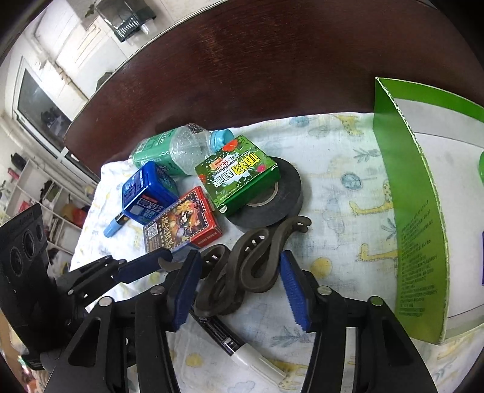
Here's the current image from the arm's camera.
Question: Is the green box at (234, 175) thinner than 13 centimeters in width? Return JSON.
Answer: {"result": true}

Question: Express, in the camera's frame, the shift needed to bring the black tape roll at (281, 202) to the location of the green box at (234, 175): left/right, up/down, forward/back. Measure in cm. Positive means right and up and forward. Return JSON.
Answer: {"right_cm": -3.7, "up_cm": 2.2, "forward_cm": 0.7}

